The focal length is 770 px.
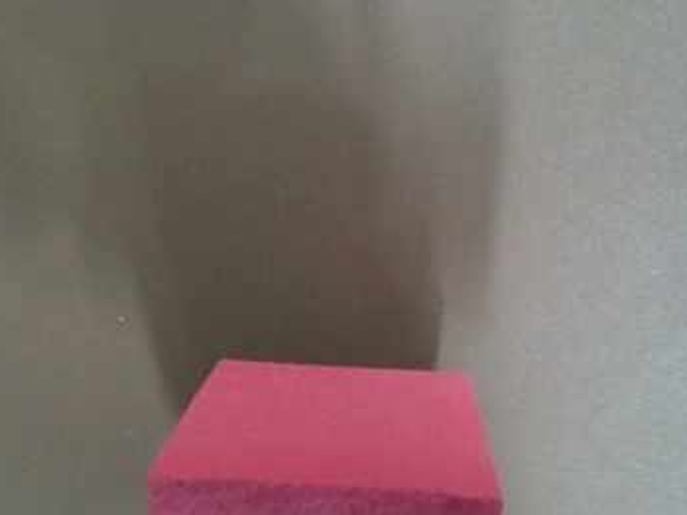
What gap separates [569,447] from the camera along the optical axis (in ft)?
0.654

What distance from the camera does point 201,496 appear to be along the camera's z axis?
0.124 meters

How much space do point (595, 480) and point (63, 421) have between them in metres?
0.153

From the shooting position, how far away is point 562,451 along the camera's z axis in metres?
0.200

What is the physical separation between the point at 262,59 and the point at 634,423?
0.432ft

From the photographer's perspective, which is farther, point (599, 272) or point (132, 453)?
point (132, 453)

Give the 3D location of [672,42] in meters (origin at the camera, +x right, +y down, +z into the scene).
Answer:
(0.072, -0.047, 0.168)

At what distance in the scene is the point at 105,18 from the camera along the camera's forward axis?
0.187m

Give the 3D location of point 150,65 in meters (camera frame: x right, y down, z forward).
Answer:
(-0.046, -0.046, 0.189)

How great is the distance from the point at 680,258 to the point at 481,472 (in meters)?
0.085

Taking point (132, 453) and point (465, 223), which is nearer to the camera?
point (465, 223)

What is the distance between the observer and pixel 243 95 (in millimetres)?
187

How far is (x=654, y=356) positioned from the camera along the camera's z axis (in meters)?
0.188

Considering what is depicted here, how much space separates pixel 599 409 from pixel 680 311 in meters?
0.033

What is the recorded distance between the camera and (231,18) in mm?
183

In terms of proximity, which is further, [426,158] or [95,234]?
[95,234]

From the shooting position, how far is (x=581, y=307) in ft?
0.618

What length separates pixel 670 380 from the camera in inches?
7.47

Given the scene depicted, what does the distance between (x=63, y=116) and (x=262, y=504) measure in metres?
0.120

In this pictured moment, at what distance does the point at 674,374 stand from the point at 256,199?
0.376 feet

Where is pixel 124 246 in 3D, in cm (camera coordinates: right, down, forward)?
(-5.7, -0.3, 20.4)
